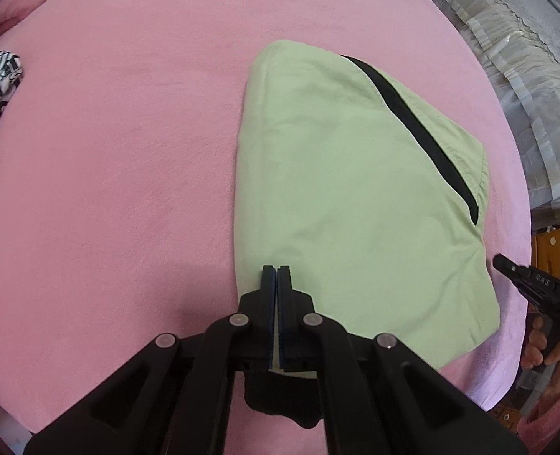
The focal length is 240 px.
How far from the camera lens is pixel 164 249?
14.5 cm

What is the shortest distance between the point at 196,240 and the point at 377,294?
0.14 metres

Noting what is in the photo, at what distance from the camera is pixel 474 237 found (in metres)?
0.21

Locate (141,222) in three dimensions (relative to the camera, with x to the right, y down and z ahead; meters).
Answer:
(-0.095, -0.003, 0.144)

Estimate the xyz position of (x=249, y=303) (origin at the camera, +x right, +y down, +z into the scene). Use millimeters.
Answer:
(-13, 33, 98)

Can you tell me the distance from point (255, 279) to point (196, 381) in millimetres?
93

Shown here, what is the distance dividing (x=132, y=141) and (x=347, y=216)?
0.18 metres

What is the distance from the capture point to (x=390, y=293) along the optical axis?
0.17 m

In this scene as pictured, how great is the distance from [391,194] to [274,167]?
0.337 ft

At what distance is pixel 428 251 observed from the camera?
0.615ft

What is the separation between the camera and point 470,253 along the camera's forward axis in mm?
203

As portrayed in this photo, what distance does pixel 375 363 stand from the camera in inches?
2.55

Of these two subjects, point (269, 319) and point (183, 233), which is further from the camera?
point (183, 233)

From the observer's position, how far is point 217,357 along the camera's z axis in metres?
0.06

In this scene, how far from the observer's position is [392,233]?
7.09 inches

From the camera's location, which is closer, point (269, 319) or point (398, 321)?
point (269, 319)

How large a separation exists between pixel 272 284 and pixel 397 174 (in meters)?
0.15

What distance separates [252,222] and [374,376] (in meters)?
0.12

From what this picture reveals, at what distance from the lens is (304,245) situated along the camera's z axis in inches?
6.21

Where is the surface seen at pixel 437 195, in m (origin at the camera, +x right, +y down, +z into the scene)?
(0.157, -0.031, 0.198)
